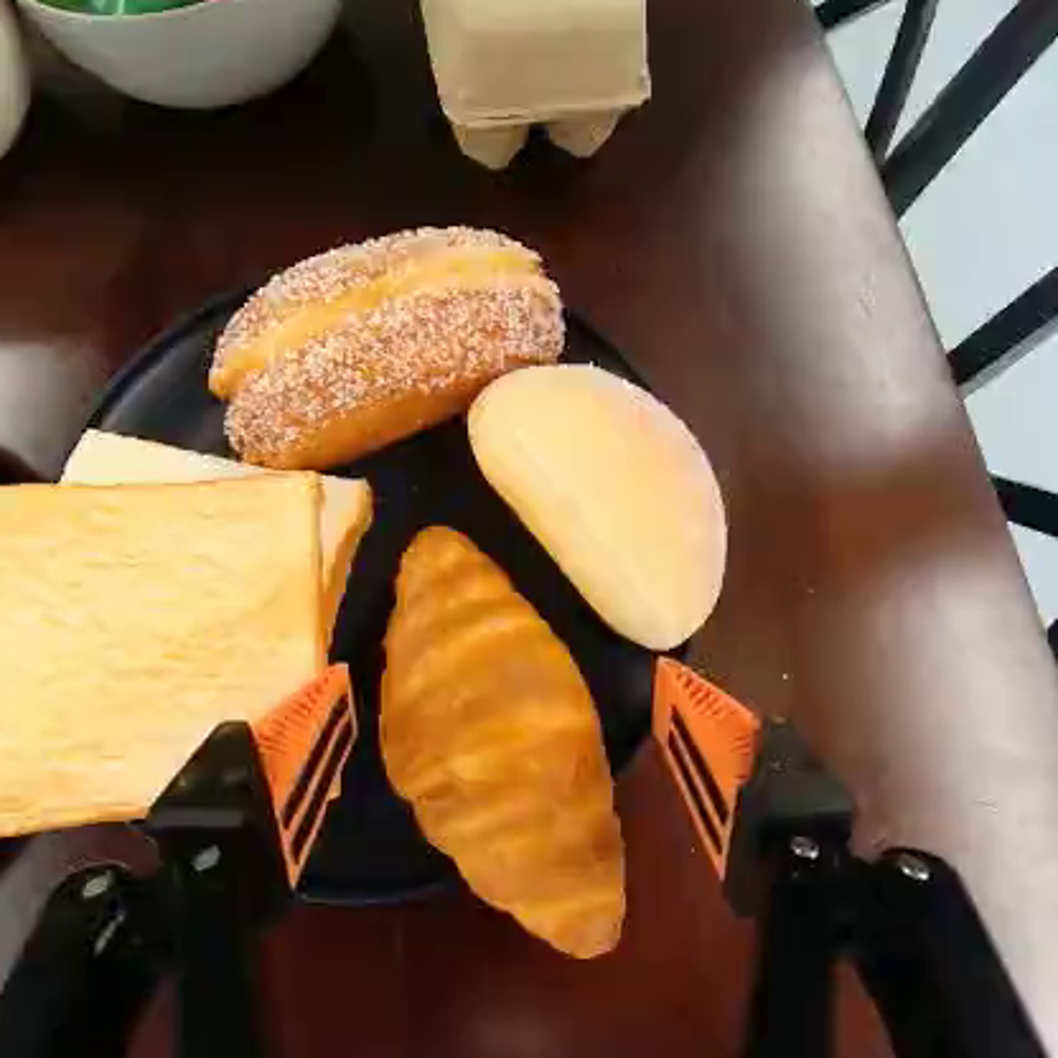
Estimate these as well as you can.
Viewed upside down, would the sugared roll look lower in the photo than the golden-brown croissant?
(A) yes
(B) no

(A) yes

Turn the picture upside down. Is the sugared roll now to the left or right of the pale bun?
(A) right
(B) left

(A) right

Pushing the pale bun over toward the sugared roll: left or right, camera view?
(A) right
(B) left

(B) left

